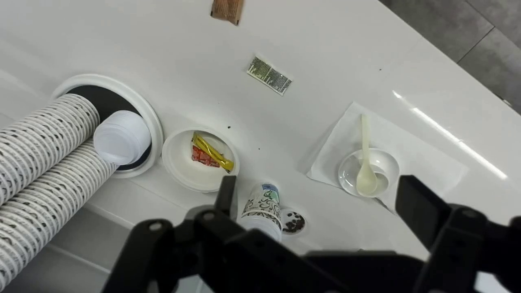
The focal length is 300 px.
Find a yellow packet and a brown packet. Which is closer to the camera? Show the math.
Yellow packet: at (226, 164), depth ≈ 59.4 cm
Brown packet: at (225, 12), depth ≈ 49.3 cm
Comparison: 49.3 < 59.4
Closer: brown packet
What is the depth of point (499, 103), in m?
0.519
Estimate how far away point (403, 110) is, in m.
0.543
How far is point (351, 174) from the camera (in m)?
0.606
